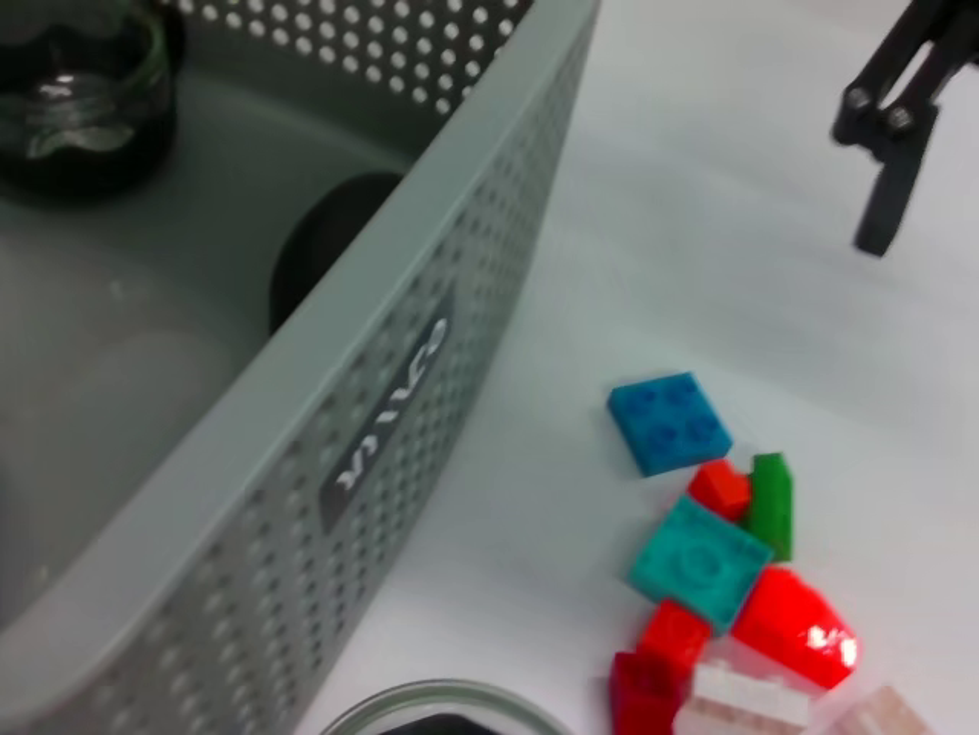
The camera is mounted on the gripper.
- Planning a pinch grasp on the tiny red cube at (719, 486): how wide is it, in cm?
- It measures about 1.8 centimetres.
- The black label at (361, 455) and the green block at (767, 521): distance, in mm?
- My estimate is 154 millimetres.
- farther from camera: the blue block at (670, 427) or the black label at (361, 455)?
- The blue block, by depth.
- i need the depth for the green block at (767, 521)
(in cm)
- 28.3 centimetres or so.
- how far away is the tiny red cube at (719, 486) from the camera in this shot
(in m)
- Somewhere near 0.288 metres.
